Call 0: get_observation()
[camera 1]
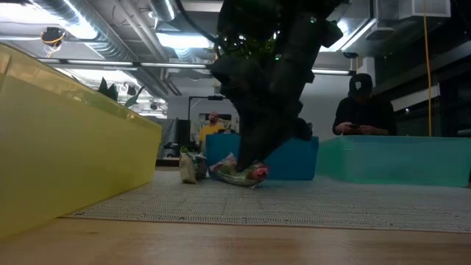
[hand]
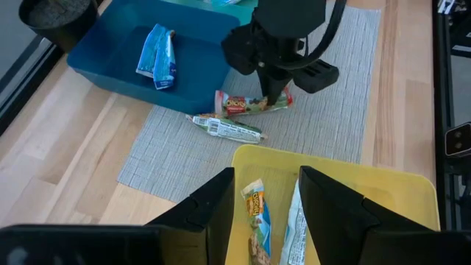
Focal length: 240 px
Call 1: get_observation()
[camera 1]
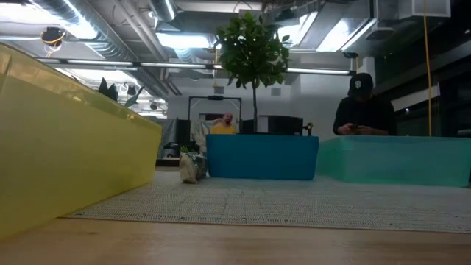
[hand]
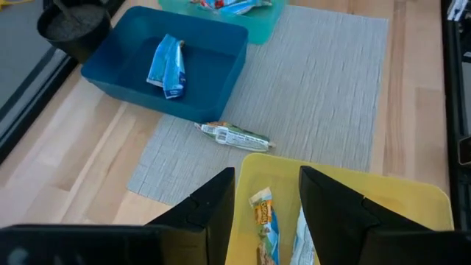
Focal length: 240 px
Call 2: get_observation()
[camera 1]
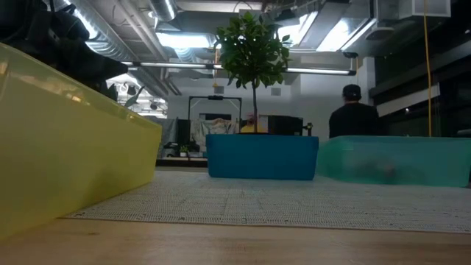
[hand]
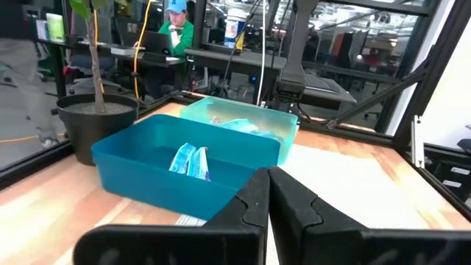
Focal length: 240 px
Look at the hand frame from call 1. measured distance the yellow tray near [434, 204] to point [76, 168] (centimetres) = 53.5
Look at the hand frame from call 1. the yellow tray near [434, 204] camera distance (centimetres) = 29.7
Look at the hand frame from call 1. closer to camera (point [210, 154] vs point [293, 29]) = point [210, 154]
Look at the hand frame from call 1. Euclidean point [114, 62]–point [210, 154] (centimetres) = 27.3
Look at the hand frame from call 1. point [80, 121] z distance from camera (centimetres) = 44.5
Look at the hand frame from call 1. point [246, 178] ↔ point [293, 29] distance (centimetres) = 34.4
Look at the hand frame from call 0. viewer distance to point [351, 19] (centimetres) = 50.0
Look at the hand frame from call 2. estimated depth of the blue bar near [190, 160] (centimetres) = 41.4
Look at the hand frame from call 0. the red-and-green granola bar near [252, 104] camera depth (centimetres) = 39.2
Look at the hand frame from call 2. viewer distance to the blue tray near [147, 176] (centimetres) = 31.5
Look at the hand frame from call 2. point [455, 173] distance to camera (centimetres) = 69.3
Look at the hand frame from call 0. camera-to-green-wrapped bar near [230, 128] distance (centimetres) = 37.9
